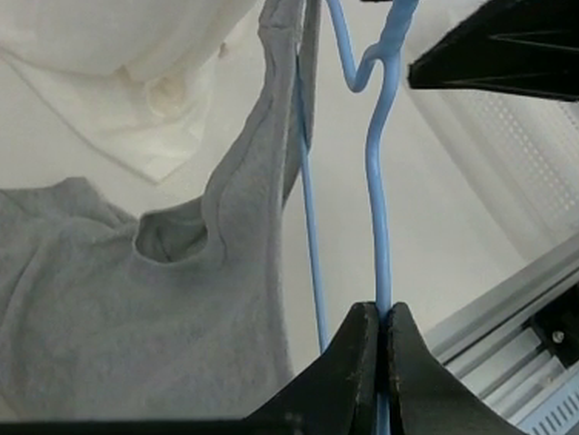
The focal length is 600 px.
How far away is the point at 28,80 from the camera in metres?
0.621

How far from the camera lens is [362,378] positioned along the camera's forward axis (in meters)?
0.094

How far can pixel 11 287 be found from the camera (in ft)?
1.679

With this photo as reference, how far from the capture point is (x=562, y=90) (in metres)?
0.249

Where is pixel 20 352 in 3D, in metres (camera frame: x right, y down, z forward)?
(-0.204, 0.104, 0.488)

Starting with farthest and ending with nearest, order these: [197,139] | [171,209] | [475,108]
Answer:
1. [475,108]
2. [197,139]
3. [171,209]

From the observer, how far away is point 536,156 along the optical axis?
0.683 metres

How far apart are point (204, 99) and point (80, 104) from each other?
12.1 cm

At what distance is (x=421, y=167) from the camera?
71.4 cm

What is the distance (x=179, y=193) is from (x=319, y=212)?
0.144 metres

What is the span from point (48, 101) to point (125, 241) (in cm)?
17.3

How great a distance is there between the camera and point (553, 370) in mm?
623

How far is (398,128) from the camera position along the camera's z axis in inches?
28.89

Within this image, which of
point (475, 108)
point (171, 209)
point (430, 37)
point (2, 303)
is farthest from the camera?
point (430, 37)

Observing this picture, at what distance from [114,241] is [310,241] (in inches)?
7.13

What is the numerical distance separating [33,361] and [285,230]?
25.4 cm

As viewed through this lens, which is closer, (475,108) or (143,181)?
(143,181)

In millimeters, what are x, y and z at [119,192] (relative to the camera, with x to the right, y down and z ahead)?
(-157, -23, 593)

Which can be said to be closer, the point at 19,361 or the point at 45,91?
the point at 19,361

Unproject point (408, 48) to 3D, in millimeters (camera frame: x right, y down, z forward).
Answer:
(163, -230, 812)

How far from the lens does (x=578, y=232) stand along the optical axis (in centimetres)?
73.0

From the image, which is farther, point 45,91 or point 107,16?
point 45,91

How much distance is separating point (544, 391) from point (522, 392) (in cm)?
2.8
